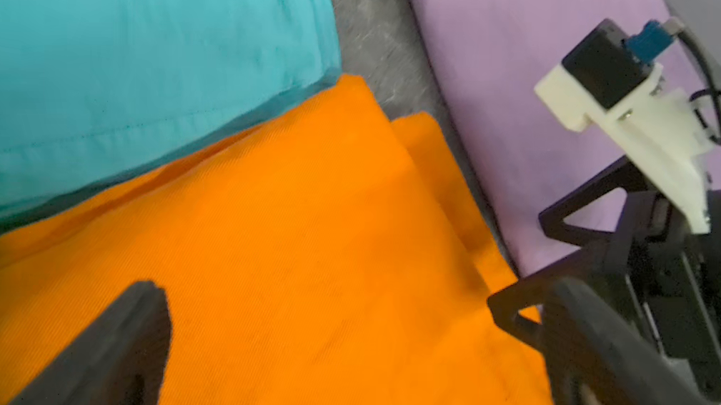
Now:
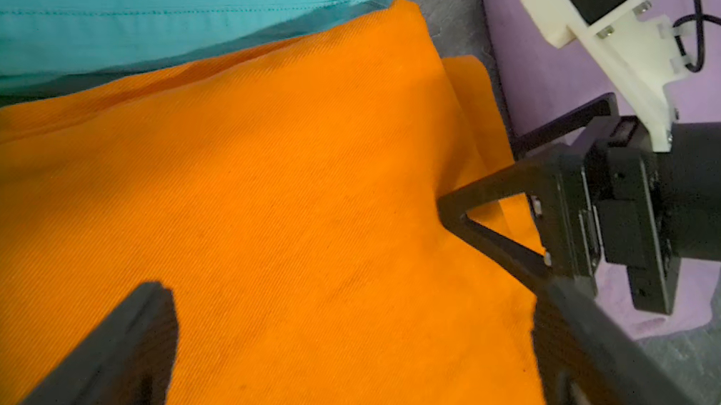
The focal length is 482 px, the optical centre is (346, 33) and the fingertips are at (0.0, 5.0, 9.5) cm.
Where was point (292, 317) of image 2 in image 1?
[281, 385]
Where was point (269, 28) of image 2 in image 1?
[232, 122]
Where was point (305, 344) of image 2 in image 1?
out of view
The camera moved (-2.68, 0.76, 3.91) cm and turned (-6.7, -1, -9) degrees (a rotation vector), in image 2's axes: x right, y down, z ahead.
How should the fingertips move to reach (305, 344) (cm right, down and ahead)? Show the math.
Same point in image 1: out of view, so can't triangulate
Depth by eye ≈ 21.6 cm
Right of the camera ≈ -1.8 cm
Down from the camera ≈ 13.1 cm
From the fingertips = (right, down, depth) − fingertips = (-1.8, 13.1, 21.6) − (0.0, 5.0, 9.5) = (-1.8, 8.1, 12.1) cm
Between the fingers? no
